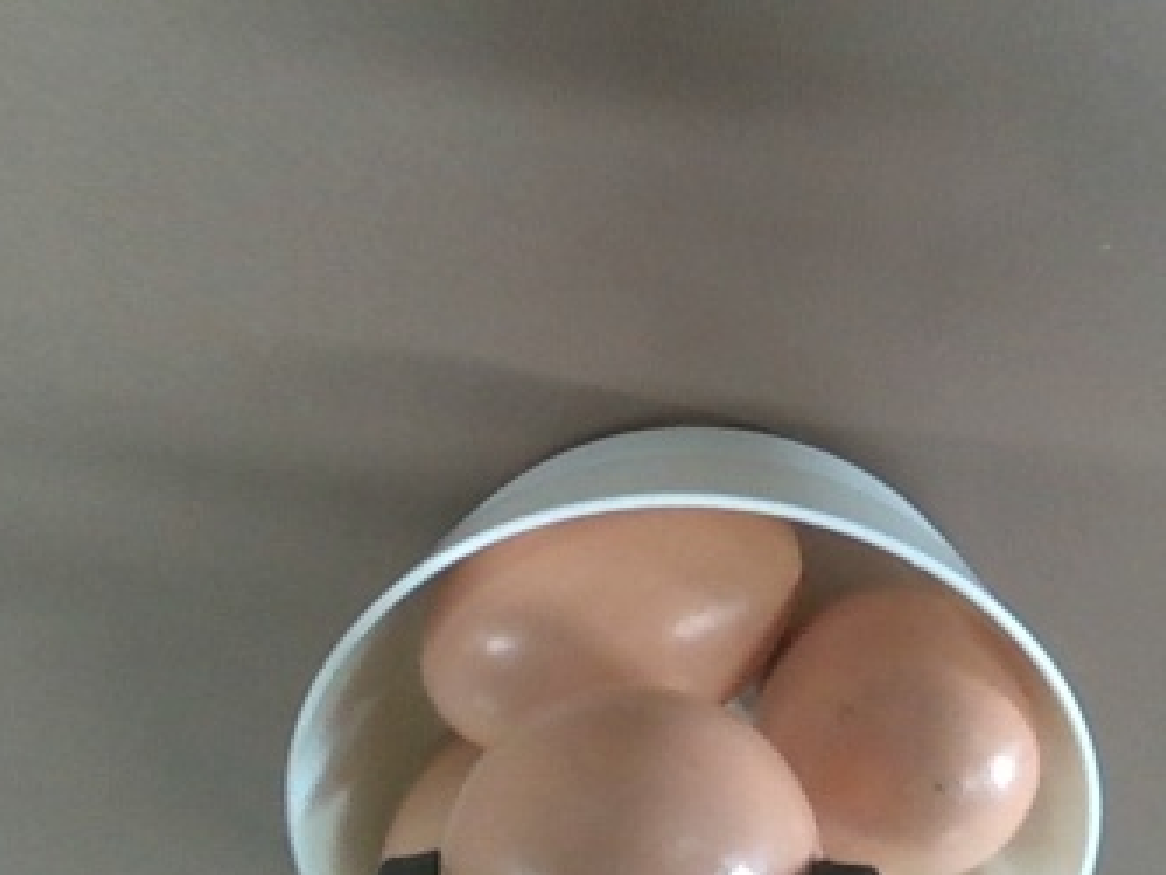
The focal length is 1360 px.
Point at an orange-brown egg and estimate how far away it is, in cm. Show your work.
Position in the image: (894, 705)
Endpoints: (844, 600), (975, 863)
Apparent size = sqrt((975 - 844)^2 + (863 - 600)^2) = 294 px
Actual size: about 4.1 cm
Depth = focal length * actual size / apparent size = 1360 * 4.1 / 294 = 19.0 cm
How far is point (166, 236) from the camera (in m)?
0.202
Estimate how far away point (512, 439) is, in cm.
21.6
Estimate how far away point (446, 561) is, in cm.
17.6
